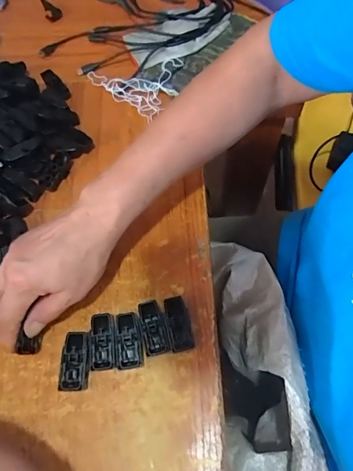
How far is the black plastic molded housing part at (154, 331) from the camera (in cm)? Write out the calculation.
Opposite edges: (149, 300), (159, 355)
Real span ≈ 5.2 cm
Span in the image = √((159 - 149)² + (355 - 300)²) = 56 px
Focal length ≈ 380 px
Distance from the camera = focal length × real span / span in the image = 380 × 5.2 / 56 = 35.3 cm
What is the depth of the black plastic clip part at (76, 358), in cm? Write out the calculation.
Opposite edges: (78, 331), (71, 391)
Real span ≈ 5.5 cm
Span in the image = √((78 - 71)² + (391 - 331)²) = 60 px
Distance from the camera = focal length × real span / span in the image = 380 × 5.5 / 60 = 34.8 cm
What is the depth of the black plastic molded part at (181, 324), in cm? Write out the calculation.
Opposite edges: (172, 297), (184, 351)
Real span ≈ 5.3 cm
Span in the image = √((184 - 172)² + (351 - 297)²) = 55 px
Distance from the camera = focal length × real span / span in the image = 380 × 5.3 / 55 = 36.6 cm
